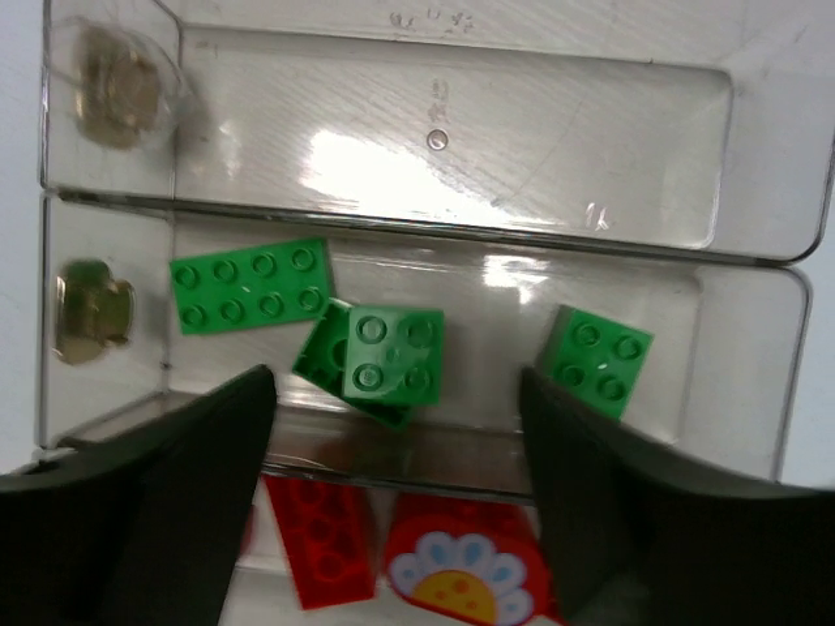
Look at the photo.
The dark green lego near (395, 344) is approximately 0.035 metres in width.
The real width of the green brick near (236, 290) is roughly 0.031 metres.
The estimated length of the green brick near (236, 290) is 0.063 metres.
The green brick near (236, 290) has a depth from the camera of 0.204 metres.
